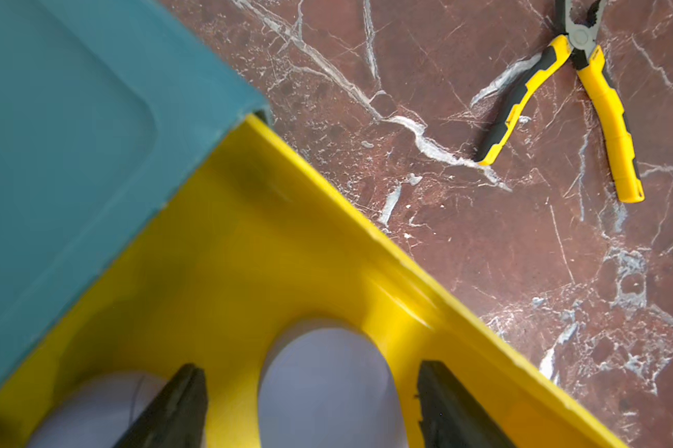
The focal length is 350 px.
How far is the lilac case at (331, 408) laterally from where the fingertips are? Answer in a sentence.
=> The left/right displacement of the lilac case at (331, 408) relative to the tool tip is 5 millimetres to the right.
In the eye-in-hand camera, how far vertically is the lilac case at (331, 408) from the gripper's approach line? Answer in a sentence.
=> Aligning the fingers with the lilac case at (331, 408), as seen in the wrist camera, takes a vertical move of 3 millimetres down.
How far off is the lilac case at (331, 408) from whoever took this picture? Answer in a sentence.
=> From the lens, the lilac case at (331, 408) is about 91 millimetres away.
